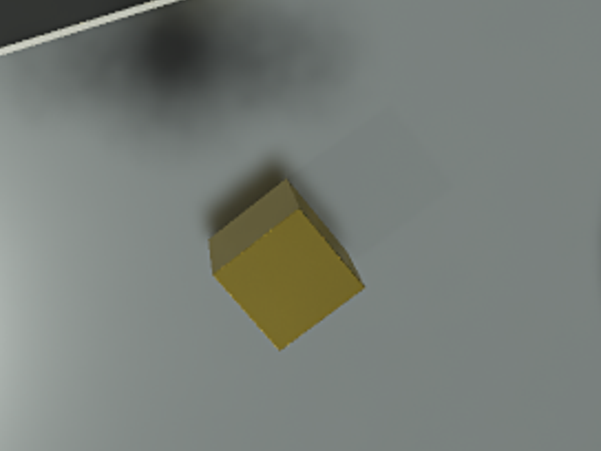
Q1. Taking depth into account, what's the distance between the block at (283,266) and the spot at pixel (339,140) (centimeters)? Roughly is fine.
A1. 5 cm

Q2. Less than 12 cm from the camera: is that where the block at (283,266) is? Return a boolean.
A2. false

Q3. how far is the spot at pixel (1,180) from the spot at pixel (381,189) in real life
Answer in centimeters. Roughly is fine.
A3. 11 cm

